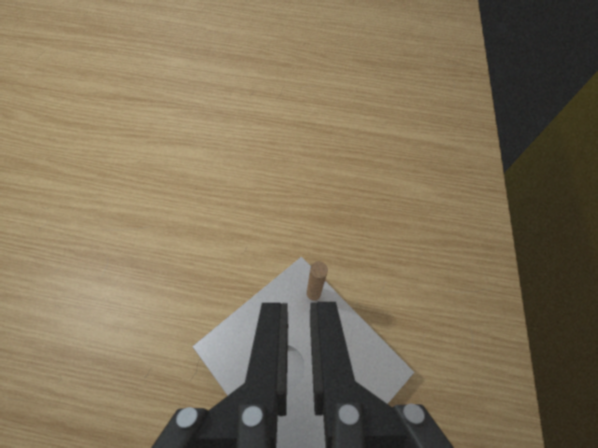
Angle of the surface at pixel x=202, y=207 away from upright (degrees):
90
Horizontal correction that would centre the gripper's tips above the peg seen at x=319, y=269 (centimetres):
5.2
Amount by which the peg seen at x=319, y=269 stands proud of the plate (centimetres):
5.0
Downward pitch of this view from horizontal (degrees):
61
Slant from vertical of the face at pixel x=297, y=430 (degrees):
90
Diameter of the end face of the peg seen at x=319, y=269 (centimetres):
1.1
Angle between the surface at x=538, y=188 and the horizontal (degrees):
90
